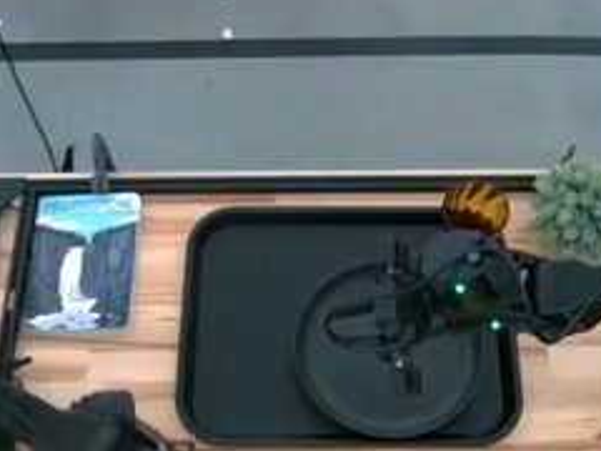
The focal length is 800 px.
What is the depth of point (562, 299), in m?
0.786
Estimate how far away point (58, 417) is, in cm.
71.7
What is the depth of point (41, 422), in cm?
71.0
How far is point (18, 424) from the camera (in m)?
0.699
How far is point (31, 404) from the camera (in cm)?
70.7
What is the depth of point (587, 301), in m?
0.772
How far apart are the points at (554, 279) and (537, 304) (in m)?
0.031
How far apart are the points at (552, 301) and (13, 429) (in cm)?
51.9
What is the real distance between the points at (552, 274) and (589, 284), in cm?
4.1
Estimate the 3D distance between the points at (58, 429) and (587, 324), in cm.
51.6
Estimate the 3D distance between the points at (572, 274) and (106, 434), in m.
0.475
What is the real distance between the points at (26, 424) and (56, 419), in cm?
2.6
